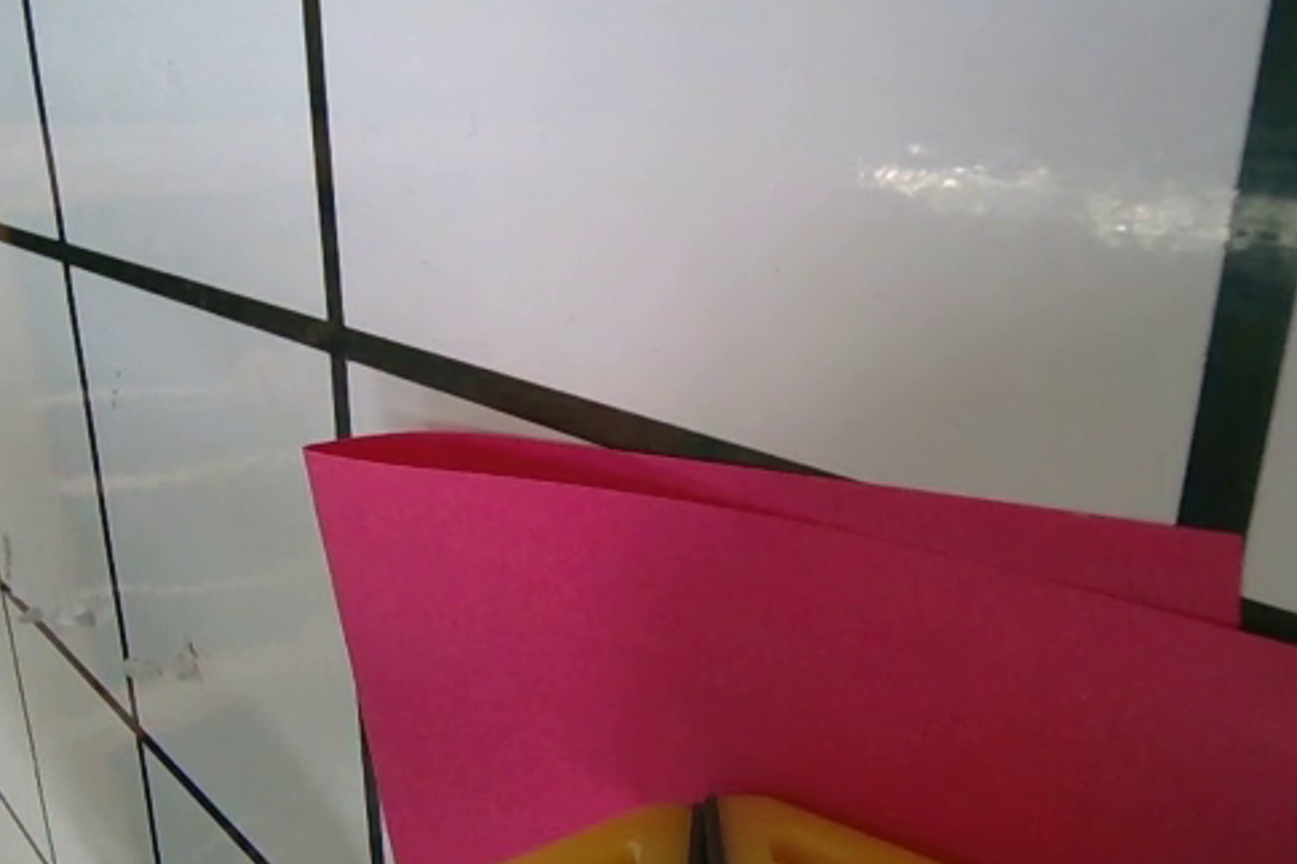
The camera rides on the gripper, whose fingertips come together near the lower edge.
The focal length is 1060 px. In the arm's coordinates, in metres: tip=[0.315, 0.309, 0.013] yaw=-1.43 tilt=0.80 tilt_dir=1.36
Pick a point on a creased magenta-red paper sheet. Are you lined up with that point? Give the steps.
Creased magenta-red paper sheet: pixel (1004, 688)
Spot straight below the gripper: (732, 842)
Error right in the picture: about 0.026 m
Error up in the picture: about 0.023 m
Picture right, in the arm's axes = (cos(yaw), sin(yaw)) = (cos(-1.43), sin(-1.43)) = (0.140, -0.990)
Picture up, in the arm's axes = (-sin(yaw), cos(yaw)) = (0.990, 0.140)
Move = error right * picture right + error up * picture up = 0.026 * (0.140, -0.990) + 0.023 * (0.990, 0.140) = (0.026, -0.023) m
Goal = tip + move = (0.315, 0.309) + (0.026, -0.023) = (0.341, 0.286) m
Length of the move = sqrt(0.026^2 + (-0.023)^2) = 0.035 m
Lined up (within 0.02 m)? 0.035 >= 0.02, so no
